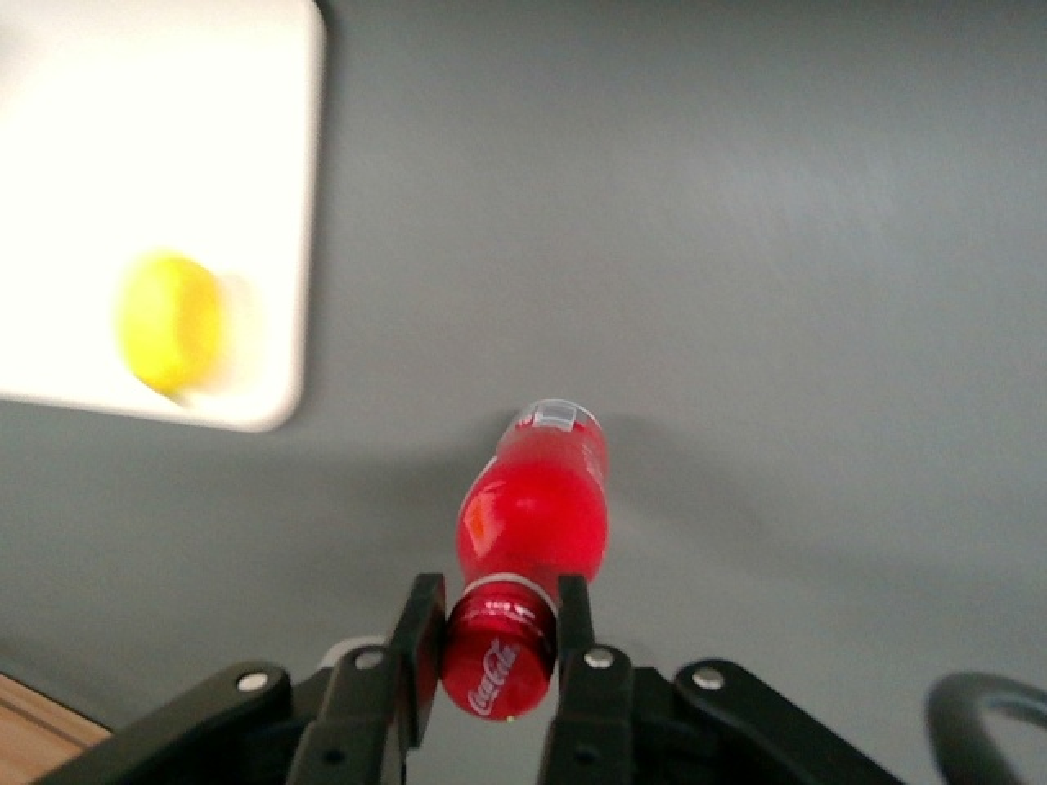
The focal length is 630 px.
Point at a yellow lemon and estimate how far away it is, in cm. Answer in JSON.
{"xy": [167, 324], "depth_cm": 33.8}
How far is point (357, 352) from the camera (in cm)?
37.8
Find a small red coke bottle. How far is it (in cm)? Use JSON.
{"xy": [532, 525], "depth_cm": 18.0}
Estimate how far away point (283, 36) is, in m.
0.361
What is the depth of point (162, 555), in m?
0.404
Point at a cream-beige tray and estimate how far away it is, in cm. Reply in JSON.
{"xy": [246, 195], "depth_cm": 37.3}
